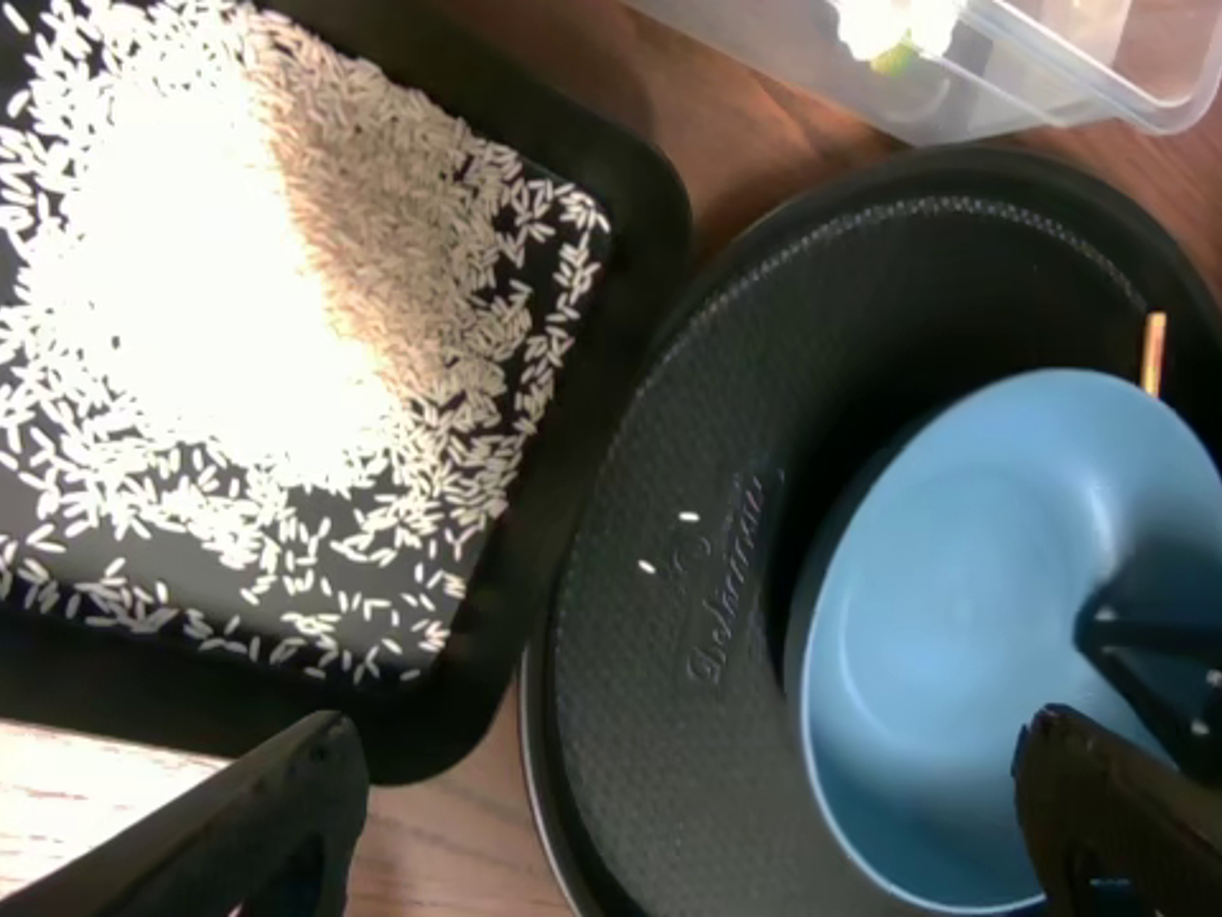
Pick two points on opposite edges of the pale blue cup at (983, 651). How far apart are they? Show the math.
True span ≈ 20.5 cm
Endpoints: (832, 828), (1182, 420)
Span in the image = √((1182 - 832)² + (828 - 420)²) = 538 px
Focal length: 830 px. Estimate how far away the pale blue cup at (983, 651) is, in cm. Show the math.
Depth = focal length · true span / span in the image = 830 · 20.5 / 538 = 31.6 cm
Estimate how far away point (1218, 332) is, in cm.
37.3
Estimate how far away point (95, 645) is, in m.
0.22
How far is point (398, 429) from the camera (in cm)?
24.4
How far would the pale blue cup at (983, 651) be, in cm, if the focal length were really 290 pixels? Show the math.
Depth = focal length · true span / span in the image = 290 · 20.5 / 538 = 11.1 cm
